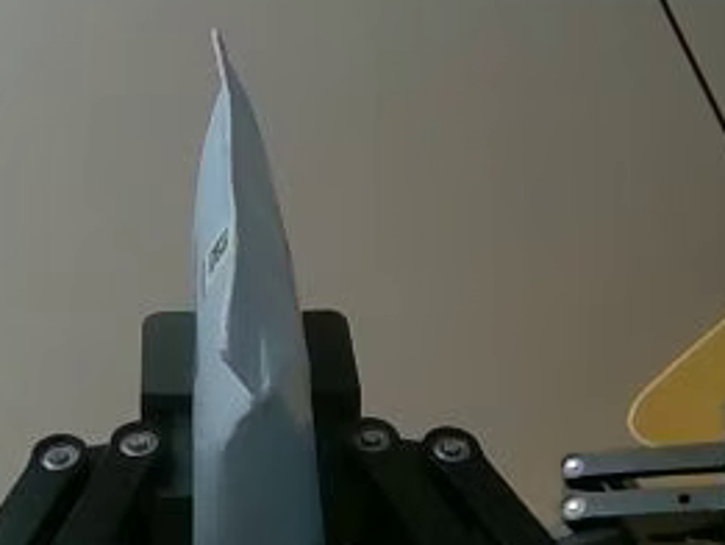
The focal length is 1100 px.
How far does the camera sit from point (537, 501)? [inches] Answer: 21.9 inches.
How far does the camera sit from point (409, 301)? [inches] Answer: 20.4 inches.
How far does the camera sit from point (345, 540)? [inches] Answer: 6.0 inches.
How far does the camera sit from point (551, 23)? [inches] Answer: 21.7 inches.
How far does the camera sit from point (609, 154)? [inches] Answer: 22.5 inches.
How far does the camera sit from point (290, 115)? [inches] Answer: 19.1 inches.
